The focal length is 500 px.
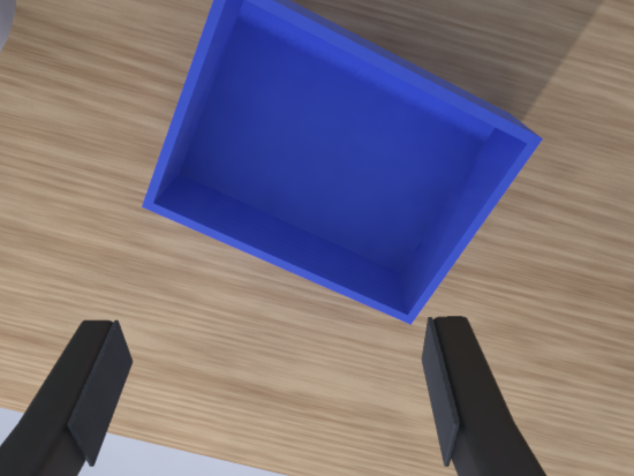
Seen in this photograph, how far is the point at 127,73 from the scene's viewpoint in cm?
17.5

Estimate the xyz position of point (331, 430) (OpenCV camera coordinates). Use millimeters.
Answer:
(7, 95, 249)

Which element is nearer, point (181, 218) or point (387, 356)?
point (181, 218)

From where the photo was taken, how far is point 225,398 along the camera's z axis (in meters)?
0.243

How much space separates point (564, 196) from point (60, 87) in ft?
0.623

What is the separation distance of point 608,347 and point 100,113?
22.8 centimetres

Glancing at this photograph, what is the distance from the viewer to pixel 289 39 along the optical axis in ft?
0.539

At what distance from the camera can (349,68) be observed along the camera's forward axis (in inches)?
6.59

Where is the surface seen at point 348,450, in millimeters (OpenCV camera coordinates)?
(16, 107, 255)

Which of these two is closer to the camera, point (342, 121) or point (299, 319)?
point (342, 121)

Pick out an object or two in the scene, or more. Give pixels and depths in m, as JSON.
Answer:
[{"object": "tray", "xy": [330, 153], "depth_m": 0.181}]

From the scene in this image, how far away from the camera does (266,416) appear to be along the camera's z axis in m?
0.247

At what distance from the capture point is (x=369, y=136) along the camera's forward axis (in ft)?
0.583

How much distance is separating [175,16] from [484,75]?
0.349 ft

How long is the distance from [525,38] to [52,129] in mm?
171

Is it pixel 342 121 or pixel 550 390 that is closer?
pixel 342 121

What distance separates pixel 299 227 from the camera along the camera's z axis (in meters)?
0.196

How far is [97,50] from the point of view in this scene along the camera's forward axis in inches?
6.75
